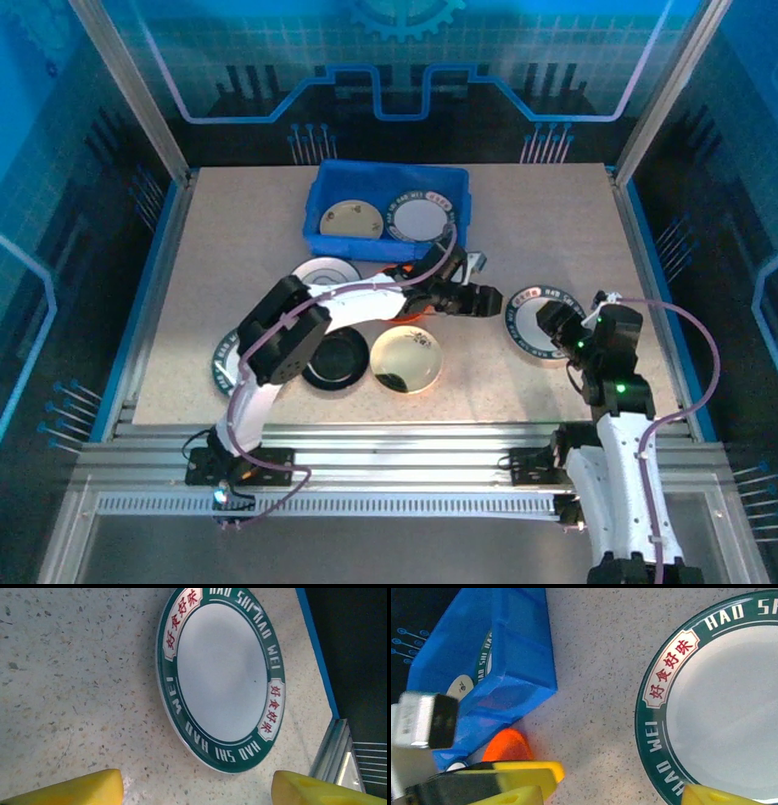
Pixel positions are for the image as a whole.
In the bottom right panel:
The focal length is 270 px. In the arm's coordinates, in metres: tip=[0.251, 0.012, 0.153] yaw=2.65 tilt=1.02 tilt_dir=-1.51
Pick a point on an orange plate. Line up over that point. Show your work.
Orange plate: at (507, 745)
Where the gripper would land: (743, 797)
Offset right in the picture ≈ -0.319 m
Offset up in the picture ≈ 0.077 m
Picture right, in the arm's axes = (cos(yaw), sin(yaw)) = (cos(2.65), sin(2.65)) = (-0.882, 0.472)
Picture up, in the arm's axes = (-sin(yaw), cos(yaw)) = (-0.472, -0.882)
Move = offset right · picture right + offset up · picture up = -0.319 · (-0.882, 0.472) + 0.077 · (-0.472, -0.882) = (0.245, -0.218) m
Target = tip + move = (0.251, 0.012) + (0.245, -0.218) = (0.496, -0.206) m
Distance to move = √(0.245² + (-0.218)²) = 0.328 m
Lined up to begin with (within 0.02 m)? 0.328 ≥ 0.02, so no
